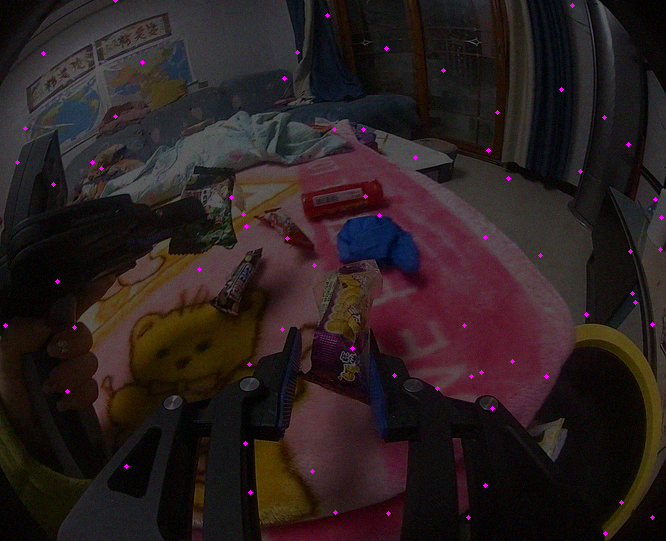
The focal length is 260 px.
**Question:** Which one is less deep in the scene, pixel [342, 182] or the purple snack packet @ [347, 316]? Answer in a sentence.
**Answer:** I'd say the purple snack packet @ [347, 316].

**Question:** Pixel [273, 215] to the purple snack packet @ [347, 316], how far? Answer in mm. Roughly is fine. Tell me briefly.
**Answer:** About 214 millimeters apart.

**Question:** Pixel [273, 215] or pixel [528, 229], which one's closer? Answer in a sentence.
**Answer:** The closer one is pixel [273, 215].

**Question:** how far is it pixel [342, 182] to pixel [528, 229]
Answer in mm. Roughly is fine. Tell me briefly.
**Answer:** Roughly 1271 millimeters.

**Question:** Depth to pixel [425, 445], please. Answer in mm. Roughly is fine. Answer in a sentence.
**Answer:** It's about 52 millimeters away.

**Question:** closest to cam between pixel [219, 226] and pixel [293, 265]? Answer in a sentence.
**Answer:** That would be pixel [219, 226].

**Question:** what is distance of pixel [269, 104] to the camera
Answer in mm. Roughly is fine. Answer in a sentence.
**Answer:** It's about 2374 millimeters away.

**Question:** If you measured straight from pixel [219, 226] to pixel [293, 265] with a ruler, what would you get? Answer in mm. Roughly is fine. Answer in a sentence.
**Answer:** I'd say 88 millimeters.

